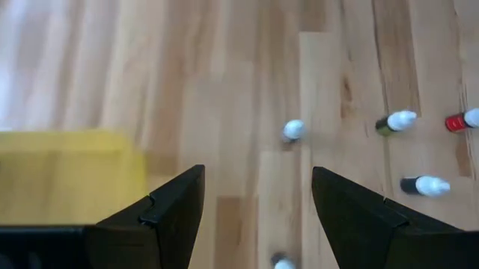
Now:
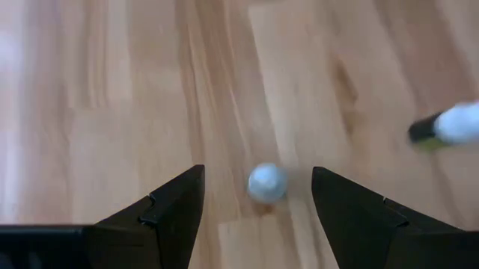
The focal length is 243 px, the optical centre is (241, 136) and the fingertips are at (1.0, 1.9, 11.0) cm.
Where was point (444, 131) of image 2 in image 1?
[390, 123]
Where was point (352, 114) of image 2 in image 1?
[347, 107]
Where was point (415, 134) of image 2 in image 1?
[378, 124]
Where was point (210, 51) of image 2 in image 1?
[273, 56]
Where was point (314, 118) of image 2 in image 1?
[325, 105]
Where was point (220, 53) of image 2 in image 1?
[278, 58]
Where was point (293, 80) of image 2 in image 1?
[317, 81]
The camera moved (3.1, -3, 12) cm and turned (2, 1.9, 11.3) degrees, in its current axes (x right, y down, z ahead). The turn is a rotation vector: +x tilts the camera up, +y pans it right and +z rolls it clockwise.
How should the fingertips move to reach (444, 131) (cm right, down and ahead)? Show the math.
Match in image 1: (390, 123)
Lens distortion: small
With the camera's turn undone = (390, 123) rotated by (-2, -1.9, -11.3) degrees = (374, 104)
Disparity in x = 374 - 444 = -70 px
Pixels from centre = 374 - 241 = 133 px
Depth = (focal length × move right - pixels from centre × move ahead) / disparity = (243 × 3.1 - 133 × 12) / (-70) = (753.3 - 1596) / (-70) = -842.7 / (-70) = 12.0 cm
Right of the camera ≈ 10.2 cm
Down from the camera ≈ -0.3 cm
From the fingertips = (right, down, depth) - fingertips = (10.2, -0.3, 12.0) - (1.0, 1.9, 11.0) = (9.2, -2.2, 1.0) cm
Would the fingertips close on that exact spot? no
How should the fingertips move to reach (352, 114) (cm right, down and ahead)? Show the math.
Match in image 1: (347, 107)
Lens distortion: small
With the camera's turn undone = (347, 107) rotated by (-2, -1.9, -11.3) degrees = (330, 97)
Disparity in x = 330 - 352 = -22 px
Pixels from centre = 330 - 241 = 89 px
Depth = (focal length × move right - pixels from centre × move ahead) / disparity = (243 × 3.1 - 89 × 12) / (-22) = (753.3 - 1068) / (-22) = -314.7 / (-22) = 14.3 cm
Right of the camera = (x - centre x) × depth / focal length = (352 - 241) × 14.3 / 243 = 6.5 cm
Down from the camera = (y - centre y) × depth / focal length = (114 - 136) × 14.3 / 243 = -1.3 cm
From the fingertips = (right, down, depth) - fingertips = (6.5, -1.3, 14.3) - (1.0, 1.9, 11.0) = (5.5, -3.2, 3.3) cm
Would the fingertips close on that exact spot? no
